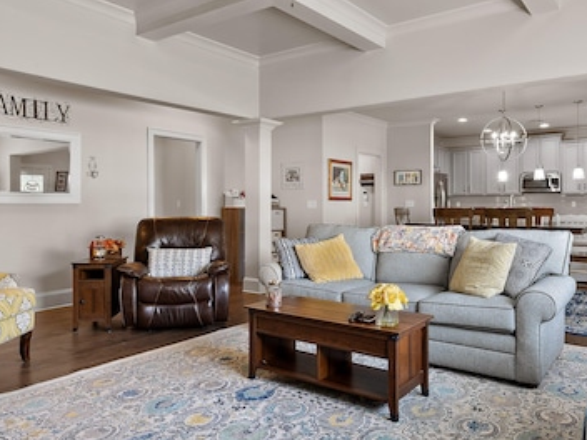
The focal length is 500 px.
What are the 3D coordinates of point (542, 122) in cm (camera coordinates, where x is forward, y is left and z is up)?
(866, -441, 172)

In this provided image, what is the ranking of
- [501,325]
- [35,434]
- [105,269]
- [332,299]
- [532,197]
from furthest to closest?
[532,197] → [105,269] → [332,299] → [501,325] → [35,434]

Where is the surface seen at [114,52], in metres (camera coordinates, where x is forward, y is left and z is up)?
(4.61, 1.65, 1.55)

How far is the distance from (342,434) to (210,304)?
2.30 m

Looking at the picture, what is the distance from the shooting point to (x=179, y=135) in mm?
6792

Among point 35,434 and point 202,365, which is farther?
point 202,365

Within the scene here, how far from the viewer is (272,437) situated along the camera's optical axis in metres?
2.39

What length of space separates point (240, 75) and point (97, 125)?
178 cm

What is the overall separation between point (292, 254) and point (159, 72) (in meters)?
2.36

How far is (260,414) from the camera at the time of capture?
2643mm

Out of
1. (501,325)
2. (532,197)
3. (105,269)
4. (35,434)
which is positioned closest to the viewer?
(35,434)

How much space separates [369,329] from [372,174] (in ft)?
20.3

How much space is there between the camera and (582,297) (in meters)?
5.45

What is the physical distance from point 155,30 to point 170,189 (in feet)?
12.8

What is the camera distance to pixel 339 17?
14.4 ft

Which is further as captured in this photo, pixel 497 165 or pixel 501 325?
pixel 497 165

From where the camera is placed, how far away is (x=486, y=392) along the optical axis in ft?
9.49

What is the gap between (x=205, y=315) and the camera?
444cm

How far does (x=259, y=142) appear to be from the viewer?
6.18 m

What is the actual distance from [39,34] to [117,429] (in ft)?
10.5

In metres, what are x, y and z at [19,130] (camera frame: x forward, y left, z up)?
(5.18, 2.82, 0.92)

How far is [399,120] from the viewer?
846 centimetres

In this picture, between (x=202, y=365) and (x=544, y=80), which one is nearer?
(x=202, y=365)
